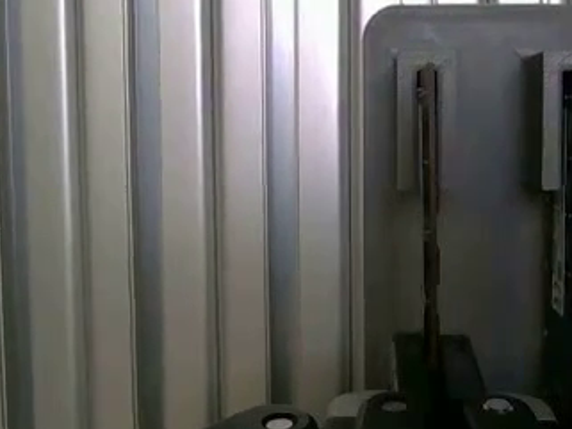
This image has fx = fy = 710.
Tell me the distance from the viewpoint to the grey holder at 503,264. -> 19.2cm
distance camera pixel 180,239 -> 21.3cm
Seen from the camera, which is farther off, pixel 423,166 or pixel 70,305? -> Pixel 70,305
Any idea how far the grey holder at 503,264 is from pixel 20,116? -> 14.5cm
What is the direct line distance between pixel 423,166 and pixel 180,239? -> 7.6cm
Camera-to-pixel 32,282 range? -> 22.0cm
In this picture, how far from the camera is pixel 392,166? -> 19.3cm
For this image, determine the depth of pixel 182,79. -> 20.6cm
